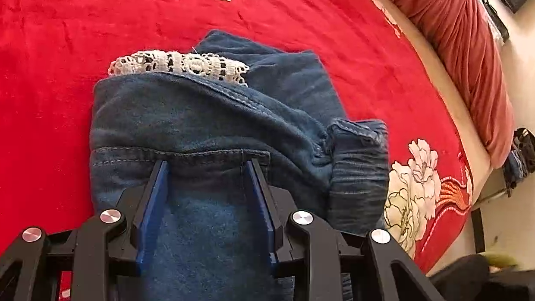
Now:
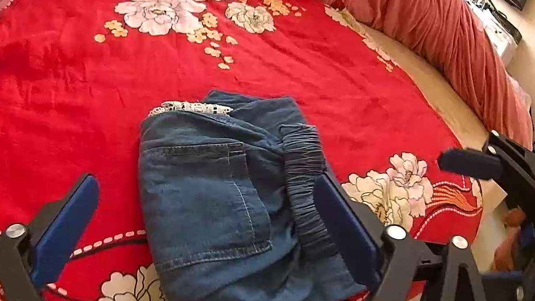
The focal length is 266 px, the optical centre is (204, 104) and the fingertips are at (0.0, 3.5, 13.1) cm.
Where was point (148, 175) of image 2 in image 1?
[111, 197]
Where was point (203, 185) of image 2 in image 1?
[205, 215]
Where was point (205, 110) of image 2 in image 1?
[208, 70]
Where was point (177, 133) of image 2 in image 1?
[161, 122]
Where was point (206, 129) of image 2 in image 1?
[209, 115]
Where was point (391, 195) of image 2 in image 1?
[411, 194]
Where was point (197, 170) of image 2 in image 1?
[194, 185]
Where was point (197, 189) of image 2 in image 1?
[195, 224]
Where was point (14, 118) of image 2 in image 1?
out of view
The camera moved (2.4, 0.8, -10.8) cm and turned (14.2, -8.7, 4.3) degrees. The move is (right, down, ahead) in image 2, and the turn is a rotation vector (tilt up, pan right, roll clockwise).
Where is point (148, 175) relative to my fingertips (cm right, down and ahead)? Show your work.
In image 1: (111, 197)
Lens distortion: noticeable, but triangulation still works here
With the camera's turn undone = (111, 197) rotated by (-14.2, 8.7, -4.3) degrees = (156, 280)
Disparity in y = 280 - 175 = 105 px
Pixels from centre = 280 - 104 = 176 px
Depth = (focal length * move down - pixels from centre * move ahead) / disparity = (266 * 0.8 - 176 * (-10.8)) / 105 = (212.8 - (-1900.8)) / 105 = 2113.6 / 105 = 20.1 cm
Right of the camera: about -4.4 cm
Down from the camera: about 5.7 cm
From the fingertips = (right, down, depth) - fingertips = (-4.4, 5.7, 20.1) - (0.0, 3.5, 13.1) = (-4.4, 2.2, 7.0) cm
Between the fingers? no
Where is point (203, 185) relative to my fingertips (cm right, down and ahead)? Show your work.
In image 1: (205, 215)
Lens distortion: small
With the camera's turn undone = (205, 215) rotated by (-14.2, 8.7, -4.3) degrees = (262, 304)
Disparity in y = 304 - 185 = 119 px
Pixels from centre = 304 - 104 = 200 px
Depth = (focal length * move down - pixels from centre * move ahead) / disparity = (266 * 0.8 - 200 * (-10.8)) / 119 = (212.8 - (-2160)) / 119 = 2372.8 / 119 = 19.9 cm
Right of the camera: about 0.0 cm
Down from the camera: about 6.3 cm
From the fingertips = (right, down, depth) - fingertips = (0.0, 6.3, 19.9) - (0.0, 3.5, 13.1) = (0.0, 2.8, 6.8) cm
Between the fingers? no
